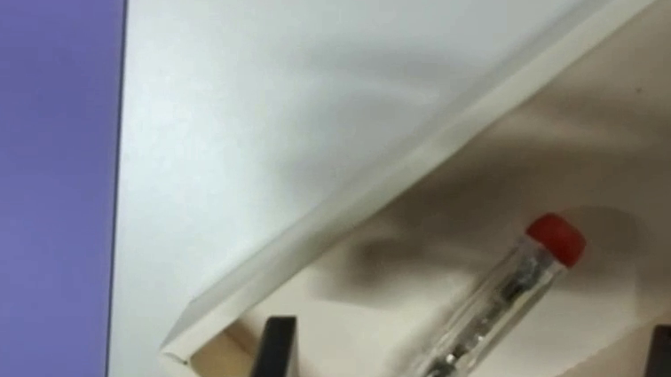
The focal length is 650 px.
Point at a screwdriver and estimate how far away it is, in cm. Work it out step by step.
Pixel: (493, 310)
Endpoints: (449, 316), (489, 352)
Size in pixels = √((489 - 449)² + (352 - 316)²) = 54 px
Physical size ≈ 1.6 cm
Distance from the camera = focal length · physical size / size in pixels = 650 · 1.6 / 54 = 19.3 cm
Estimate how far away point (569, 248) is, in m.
0.183
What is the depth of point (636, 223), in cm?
18.0
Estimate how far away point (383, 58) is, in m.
0.167
